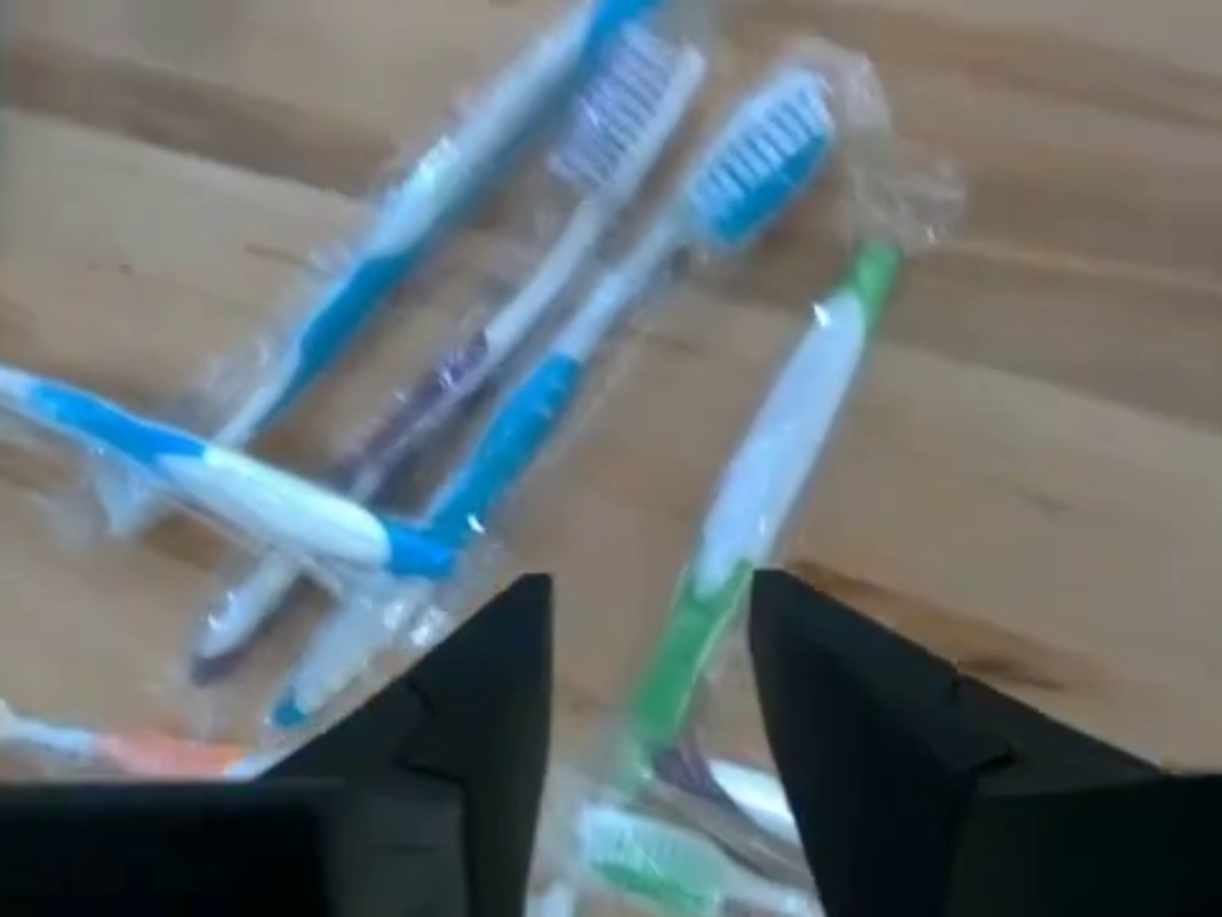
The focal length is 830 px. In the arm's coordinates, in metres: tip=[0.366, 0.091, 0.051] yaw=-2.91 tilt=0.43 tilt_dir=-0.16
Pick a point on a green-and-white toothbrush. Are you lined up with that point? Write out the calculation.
Green-and-white toothbrush: pixel (759, 497)
Spot straight below the gripper: (751, 506)
Error right in the picture ≈ 0.001 m
Error up in the picture ≈ 0.002 m
Picture right, in the arm's axes = (cos(yaw), sin(yaw)) = (cos(-2.91), sin(-2.91)) = (-0.973, -0.230)
Picture up, in the arm's axes = (-sin(yaw), cos(yaw)) = (0.230, -0.973)
Move = error right * picture right + error up * picture up = 0.001 * (-0.973, -0.230) + 0.002 * (0.230, -0.973) = (-0.001, -0.002) m
Target = tip + move = (0.366, 0.091) + (-0.001, -0.002) = (0.365, 0.089) m
Length of the move = sqrt((-0.001)^2 + (-0.002)^2) = 0.002 m
Lined up (within 0.02 m)? 0.002 < 0.02, so yes
